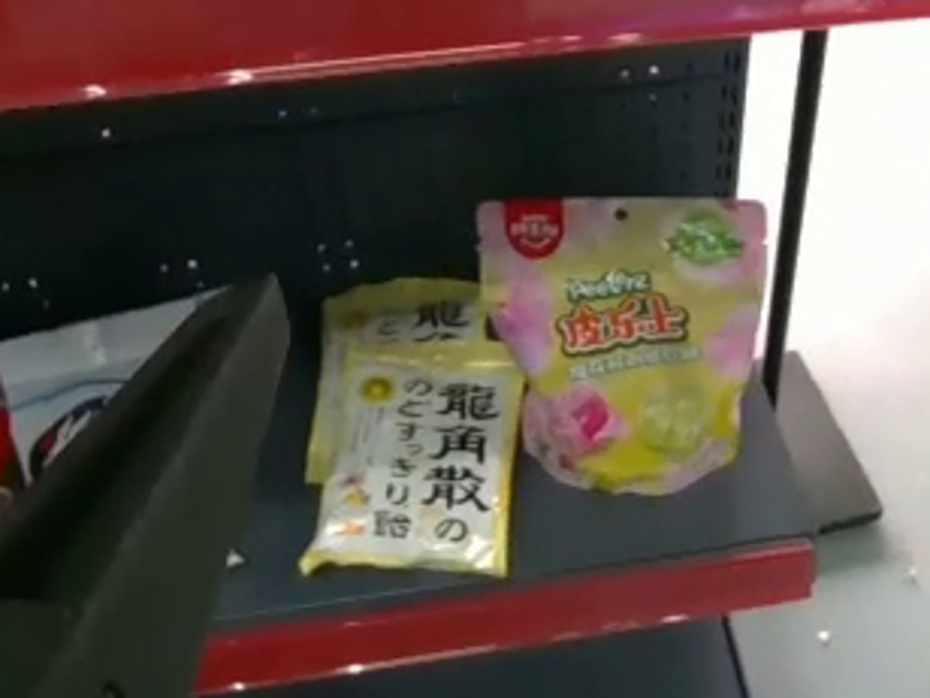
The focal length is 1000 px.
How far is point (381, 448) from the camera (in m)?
0.691
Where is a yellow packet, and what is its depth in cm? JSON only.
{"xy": [418, 484], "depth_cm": 67.3}
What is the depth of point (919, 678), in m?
1.122
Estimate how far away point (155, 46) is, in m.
0.327
